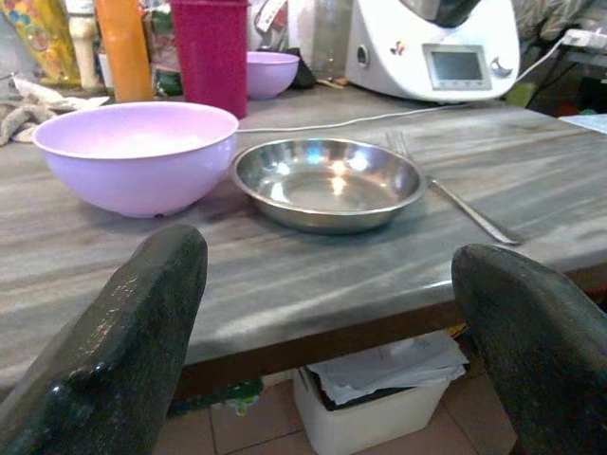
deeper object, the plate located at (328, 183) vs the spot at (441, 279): plate located at (328, 183)
